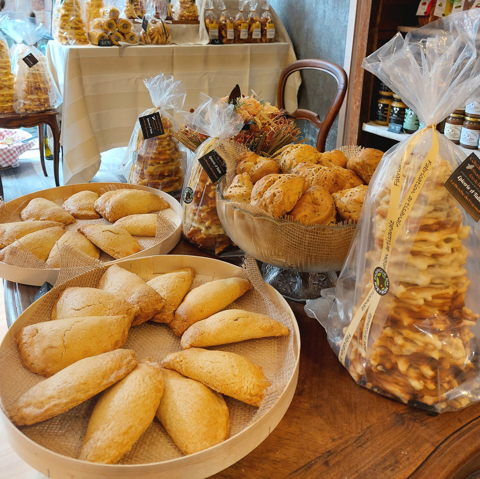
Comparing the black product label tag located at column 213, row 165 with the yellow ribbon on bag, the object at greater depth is the black product label tag.
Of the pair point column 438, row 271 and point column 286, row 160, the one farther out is point column 286, row 160.
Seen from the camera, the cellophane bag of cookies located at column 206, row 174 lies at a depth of 1.4 metres.
